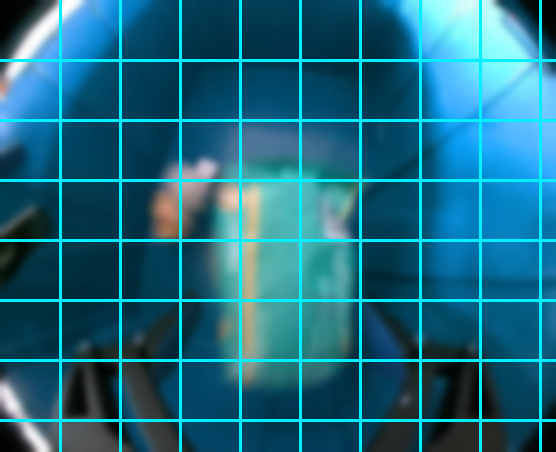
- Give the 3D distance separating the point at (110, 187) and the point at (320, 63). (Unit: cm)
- ~42.2 cm
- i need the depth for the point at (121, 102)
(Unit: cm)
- Somewhere near 21.8 cm.
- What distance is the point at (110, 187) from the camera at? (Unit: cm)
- It's roughly 25.6 cm from the lens.
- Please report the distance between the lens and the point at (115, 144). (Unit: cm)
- Its depth is about 24.1 cm.
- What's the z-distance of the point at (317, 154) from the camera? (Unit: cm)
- The depth is 32.0 cm.
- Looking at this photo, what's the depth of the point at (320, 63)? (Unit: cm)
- About 29.5 cm from the camera.
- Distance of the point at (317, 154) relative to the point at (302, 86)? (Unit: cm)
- Close to 14.8 cm.
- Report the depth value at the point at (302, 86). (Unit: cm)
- 32.6 cm from the camera.
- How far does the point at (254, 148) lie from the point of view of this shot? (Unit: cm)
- That's 32.5 cm.
